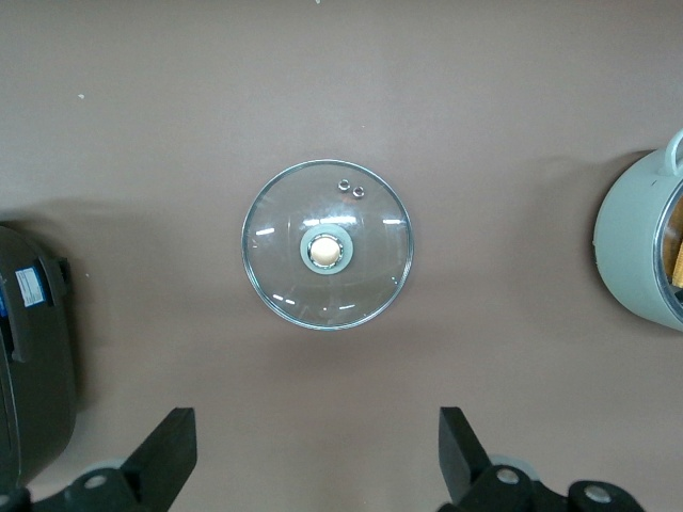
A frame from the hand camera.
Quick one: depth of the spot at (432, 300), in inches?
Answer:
23.4 inches
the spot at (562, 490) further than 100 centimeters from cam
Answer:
No
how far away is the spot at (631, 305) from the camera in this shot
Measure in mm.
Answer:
552 millimeters
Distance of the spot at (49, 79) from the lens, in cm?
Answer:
54.7 centimeters
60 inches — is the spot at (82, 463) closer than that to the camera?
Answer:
Yes
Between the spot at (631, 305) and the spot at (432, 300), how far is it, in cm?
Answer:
26.3 centimeters
